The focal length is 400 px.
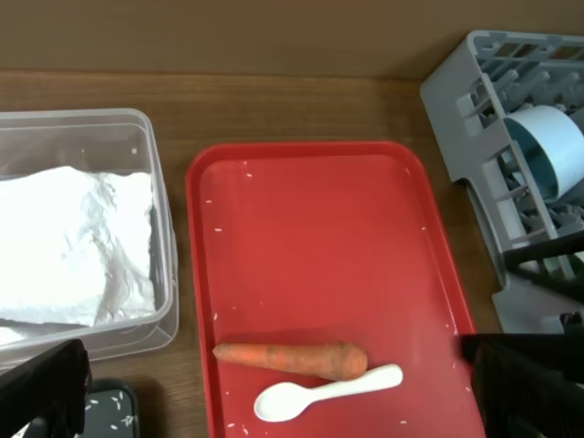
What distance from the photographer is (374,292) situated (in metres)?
0.44

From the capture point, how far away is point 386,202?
492 mm

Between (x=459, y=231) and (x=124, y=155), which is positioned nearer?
(x=124, y=155)

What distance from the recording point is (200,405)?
362 mm

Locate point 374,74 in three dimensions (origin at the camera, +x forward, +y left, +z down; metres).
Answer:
(0.559, -0.116, -0.204)

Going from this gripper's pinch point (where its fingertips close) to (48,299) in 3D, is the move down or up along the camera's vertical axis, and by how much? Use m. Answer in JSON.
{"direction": "down", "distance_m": 0.031}

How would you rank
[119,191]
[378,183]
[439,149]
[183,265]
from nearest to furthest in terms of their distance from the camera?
[119,191] → [183,265] → [378,183] → [439,149]

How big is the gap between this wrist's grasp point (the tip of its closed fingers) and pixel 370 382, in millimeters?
337

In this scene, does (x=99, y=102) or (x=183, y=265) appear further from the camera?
(x=99, y=102)

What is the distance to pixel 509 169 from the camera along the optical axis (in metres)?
0.46

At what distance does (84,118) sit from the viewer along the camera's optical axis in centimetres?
33.2

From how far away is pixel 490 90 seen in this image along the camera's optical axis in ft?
1.54

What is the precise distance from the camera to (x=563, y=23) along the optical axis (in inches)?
20.78

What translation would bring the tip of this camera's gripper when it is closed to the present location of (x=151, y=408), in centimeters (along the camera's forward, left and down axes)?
(25.7, 12.4, 13.7)

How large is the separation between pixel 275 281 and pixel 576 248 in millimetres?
264

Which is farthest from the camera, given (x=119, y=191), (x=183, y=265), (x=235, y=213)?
(x=235, y=213)

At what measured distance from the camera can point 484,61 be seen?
0.54 m

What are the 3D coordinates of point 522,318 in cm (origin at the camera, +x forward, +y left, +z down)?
(44.4, -25.8, 11.1)

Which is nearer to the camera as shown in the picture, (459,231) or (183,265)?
(183,265)

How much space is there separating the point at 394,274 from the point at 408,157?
0.16 m

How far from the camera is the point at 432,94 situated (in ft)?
1.83

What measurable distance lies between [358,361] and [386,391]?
0.06m

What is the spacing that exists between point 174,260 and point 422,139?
1.211ft

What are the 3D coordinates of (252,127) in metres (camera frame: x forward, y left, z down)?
(0.488, 0.049, -0.114)

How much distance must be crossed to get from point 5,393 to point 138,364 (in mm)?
327

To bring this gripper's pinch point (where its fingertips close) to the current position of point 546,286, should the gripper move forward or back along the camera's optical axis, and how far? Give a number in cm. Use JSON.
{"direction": "forward", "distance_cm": 18.8}

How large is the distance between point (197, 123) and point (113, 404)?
1.015 feet
